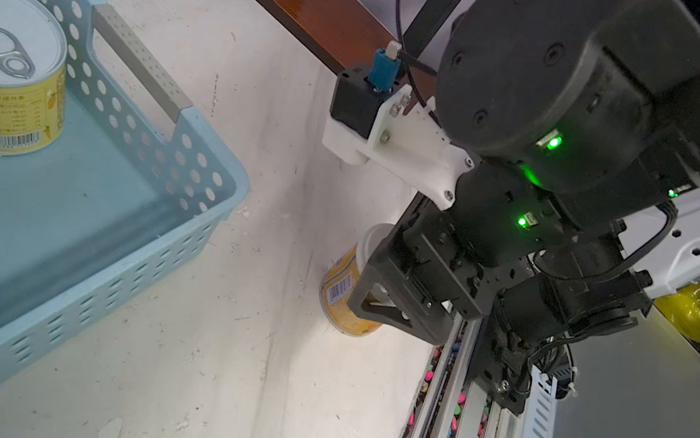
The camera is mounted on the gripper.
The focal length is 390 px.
How far away from the viewer does point <2, 118> sit, in centimeters? A rough figure will do.
Somewhere near 24 cm.
I want to know how far point <560, 301> is from the camera. I need it in centimeters. A rough figure will do.
Maybe 35 cm.
Where along the depth axis is point <267, 192>, counting from the camera, in centimeters? A rough figure will do.
It's 36 cm away.
What is the depth value of point <108, 175>, in centimeters? A rough figure will do.
Point <108, 175> sits about 29 cm away.
Point <150, 416> is how far from the camera, in centimeters? A rough figure will do.
It's 23 cm away.
What's the camera depth reading for point <207, 221>, in centimeters? A rough figure will do.
22 cm or so.
distance from camera to point <668, 430>, in centimeters? A rough figure will do.
Maybe 51 cm.
